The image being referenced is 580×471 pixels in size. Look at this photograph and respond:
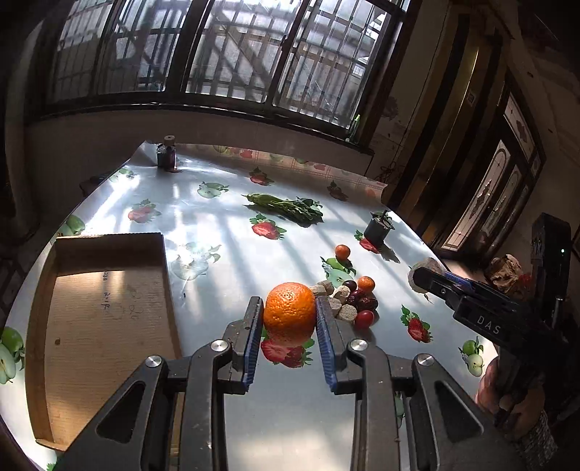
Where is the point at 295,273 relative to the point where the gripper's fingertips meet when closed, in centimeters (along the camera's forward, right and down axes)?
(24.4, 1.1, 1.5)

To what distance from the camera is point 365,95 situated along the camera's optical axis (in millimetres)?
1164

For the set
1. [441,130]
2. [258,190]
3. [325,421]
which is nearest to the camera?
[325,421]

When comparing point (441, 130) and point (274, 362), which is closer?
point (274, 362)

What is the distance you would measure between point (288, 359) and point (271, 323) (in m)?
0.17

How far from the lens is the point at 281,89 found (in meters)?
1.12

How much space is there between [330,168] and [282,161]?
0.511ft

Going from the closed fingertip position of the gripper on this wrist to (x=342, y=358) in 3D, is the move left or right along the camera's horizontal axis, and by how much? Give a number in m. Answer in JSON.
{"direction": "right", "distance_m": 0.020}

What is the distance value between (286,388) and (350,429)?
0.10 meters

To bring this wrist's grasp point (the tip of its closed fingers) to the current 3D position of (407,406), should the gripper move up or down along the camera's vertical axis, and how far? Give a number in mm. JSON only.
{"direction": "down", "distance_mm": 24}

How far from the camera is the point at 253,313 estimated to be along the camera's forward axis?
10.8cm

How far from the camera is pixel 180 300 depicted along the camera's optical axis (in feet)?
0.87

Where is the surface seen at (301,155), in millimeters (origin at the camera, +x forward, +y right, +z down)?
(1292, 78, -541)

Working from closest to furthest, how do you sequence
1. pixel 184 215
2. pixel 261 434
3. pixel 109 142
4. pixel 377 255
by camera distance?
pixel 261 434 → pixel 184 215 → pixel 377 255 → pixel 109 142

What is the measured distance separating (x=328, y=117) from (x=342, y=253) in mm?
1201

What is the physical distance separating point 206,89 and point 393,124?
4.078 feet

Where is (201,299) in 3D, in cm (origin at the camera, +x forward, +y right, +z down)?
(28.0, -11.9, 7.5)

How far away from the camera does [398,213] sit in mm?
1429

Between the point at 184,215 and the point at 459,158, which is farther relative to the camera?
the point at 459,158

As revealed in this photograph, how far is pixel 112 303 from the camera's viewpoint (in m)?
0.21

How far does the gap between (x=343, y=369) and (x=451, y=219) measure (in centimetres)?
271.4

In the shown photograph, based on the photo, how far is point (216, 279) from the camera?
1.031 ft

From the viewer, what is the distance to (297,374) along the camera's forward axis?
0.23 meters

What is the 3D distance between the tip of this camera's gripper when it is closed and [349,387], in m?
0.07

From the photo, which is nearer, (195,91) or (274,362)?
(274,362)

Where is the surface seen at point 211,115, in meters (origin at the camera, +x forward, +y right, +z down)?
(1.023, -0.423, -0.704)

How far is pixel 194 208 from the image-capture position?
436mm
